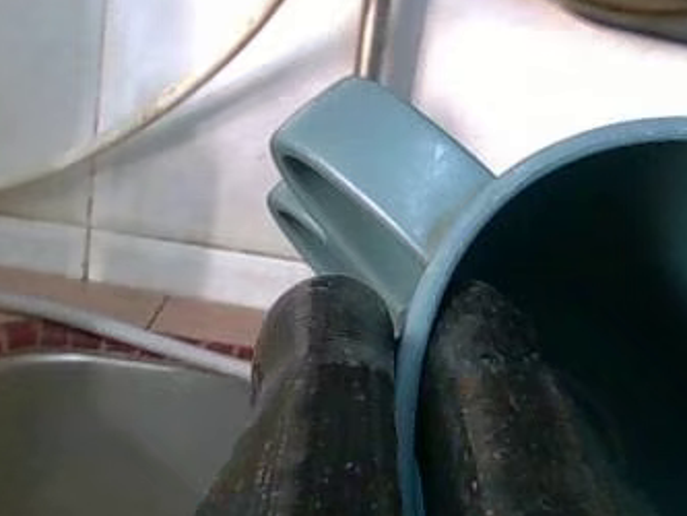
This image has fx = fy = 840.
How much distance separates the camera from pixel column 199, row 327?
~51.5 cm

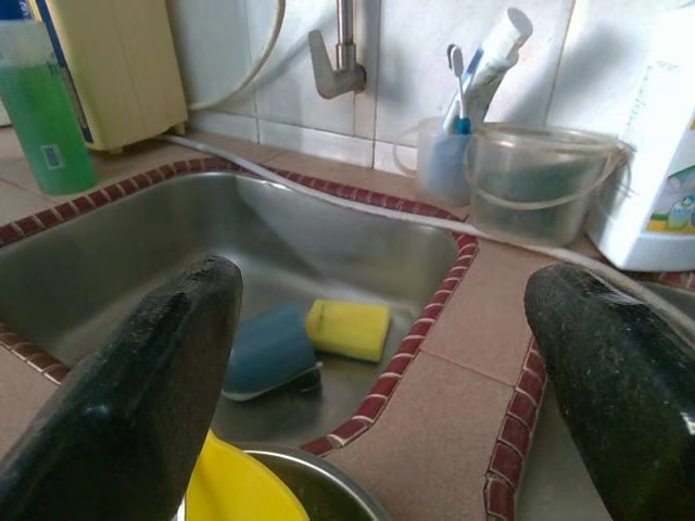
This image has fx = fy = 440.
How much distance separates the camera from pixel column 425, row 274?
~47.7 cm

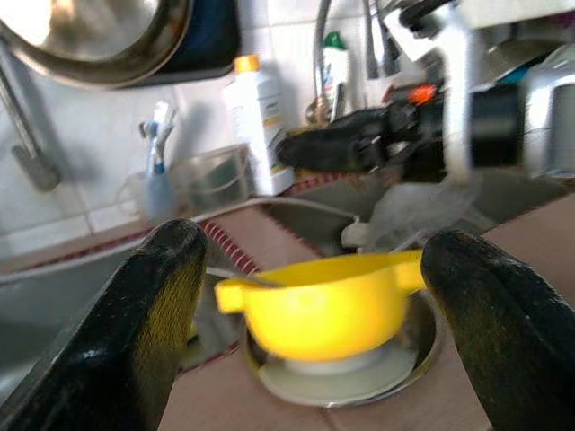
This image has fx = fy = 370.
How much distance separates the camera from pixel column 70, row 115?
~55.3 cm

